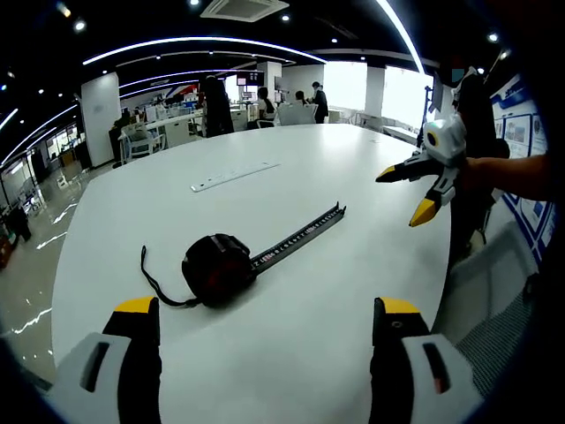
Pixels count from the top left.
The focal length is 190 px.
Need to know the nearer one: the point at [267, 336] or the point at [330, 248].
Answer: The point at [267, 336].
900 centimetres — is the point at [172, 99] closer than that to the camera?
Answer: Yes.
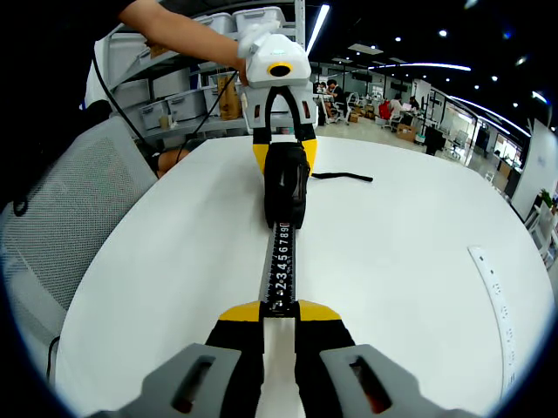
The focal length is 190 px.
Need to know the nearer one: the point at [183, 102] or the point at [415, 336].
Answer: The point at [415, 336].
880 centimetres — is the point at [349, 113] closer than that to the camera?
Answer: Yes.
